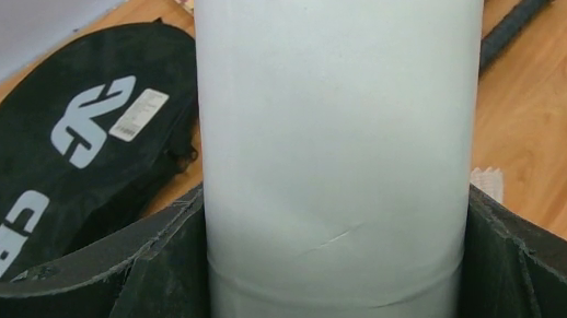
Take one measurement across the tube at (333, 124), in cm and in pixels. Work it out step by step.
True size ≈ 5.6 cm
Edges: (200, 124), (472, 124)
Apparent size = 472 - 200 = 272 px
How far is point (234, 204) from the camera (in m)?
0.093
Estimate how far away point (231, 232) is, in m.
0.095
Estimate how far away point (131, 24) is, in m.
0.554
